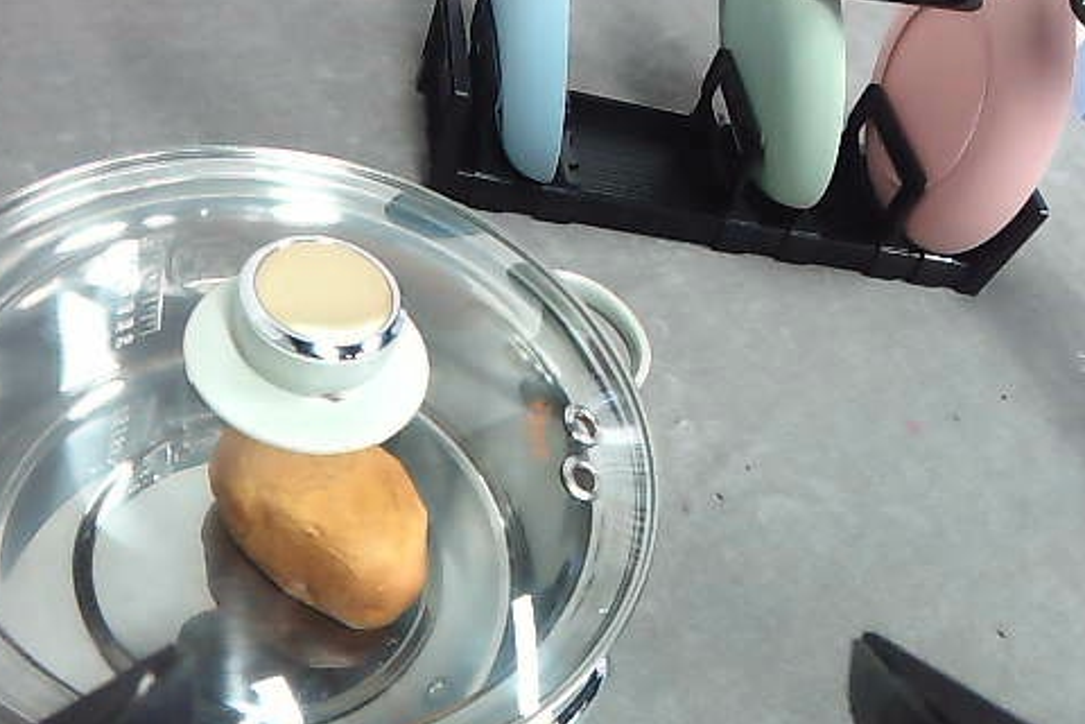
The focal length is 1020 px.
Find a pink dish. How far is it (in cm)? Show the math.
Location: (977, 82)
Opposite edges: (907, 133), (1069, 100)
Size in pixels = √((1069 - 907)² + (133 - 100)²) = 165 px
Real size ≈ 10.8 cm
Depth = focal length × real size / size in pixels = 1020 × 10.8 / 165 = 66.8 cm
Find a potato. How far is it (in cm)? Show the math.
Location: (331, 523)
Opposite edges: (223, 520), (425, 545)
Size in pixels = √((425 - 223)² + (545 - 520)²) = 204 px
Real size ≈ 7.3 cm
Depth = focal length × real size / size in pixels = 1020 × 7.3 / 204 = 36.5 cm
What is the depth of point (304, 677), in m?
0.386
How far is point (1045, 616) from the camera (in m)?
0.574
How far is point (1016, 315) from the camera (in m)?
0.745
